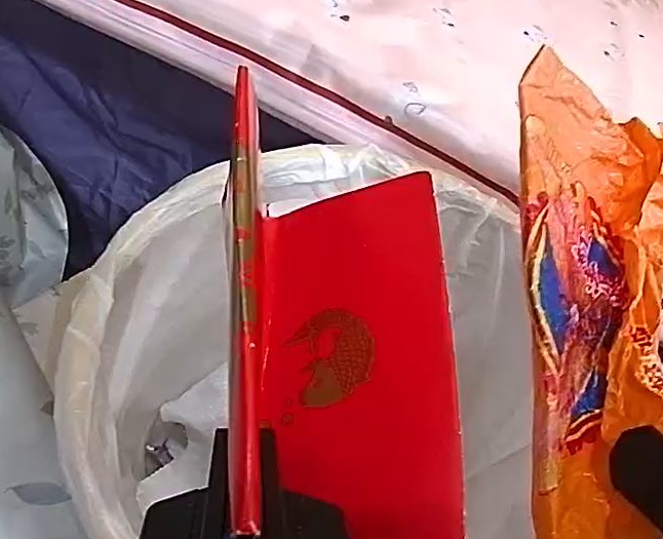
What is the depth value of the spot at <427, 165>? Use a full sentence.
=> The spot at <427, 165> is at a depth of 310mm.
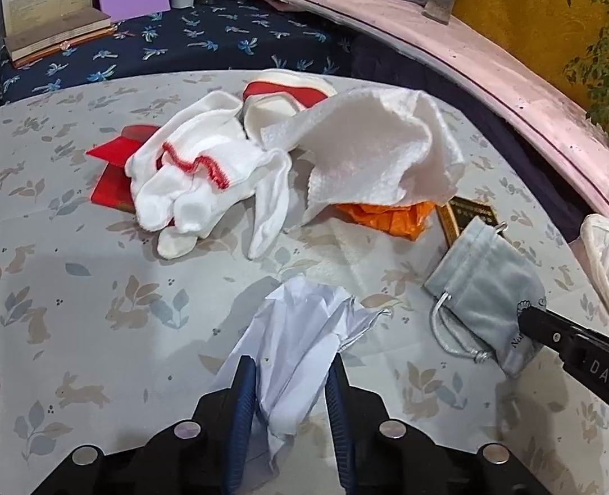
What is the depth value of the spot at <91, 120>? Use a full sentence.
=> The spot at <91, 120> is at a depth of 268mm.
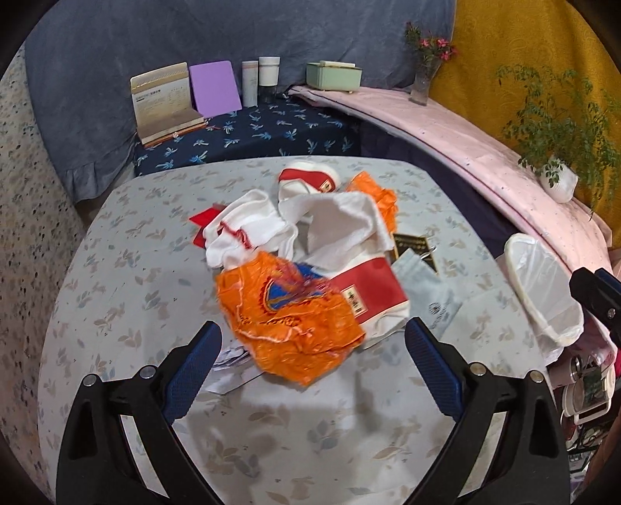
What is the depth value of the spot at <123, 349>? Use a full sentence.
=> The spot at <123, 349> is at a depth of 175mm.
